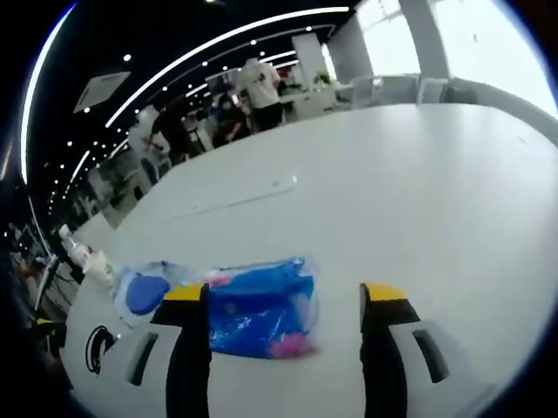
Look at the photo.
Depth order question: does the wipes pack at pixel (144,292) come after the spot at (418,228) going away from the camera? yes
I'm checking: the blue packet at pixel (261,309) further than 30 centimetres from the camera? no
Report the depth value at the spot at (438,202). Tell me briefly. Estimated at 18.6 centimetres.
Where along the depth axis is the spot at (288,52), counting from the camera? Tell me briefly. Close to 430.9 centimetres.
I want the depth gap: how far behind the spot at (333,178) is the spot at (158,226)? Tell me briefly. 7.6 centimetres more distance.
